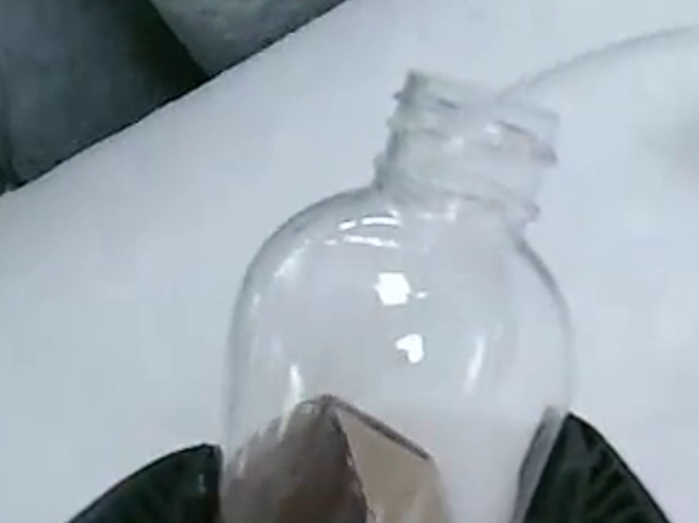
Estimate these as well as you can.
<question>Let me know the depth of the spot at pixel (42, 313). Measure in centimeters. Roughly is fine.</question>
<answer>around 33 cm</answer>
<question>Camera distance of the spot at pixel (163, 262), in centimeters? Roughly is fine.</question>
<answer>around 31 cm</answer>
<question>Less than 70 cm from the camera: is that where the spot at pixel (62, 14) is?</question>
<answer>yes</answer>
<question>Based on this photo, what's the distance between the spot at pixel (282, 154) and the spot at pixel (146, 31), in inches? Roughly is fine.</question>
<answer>around 4 in</answer>
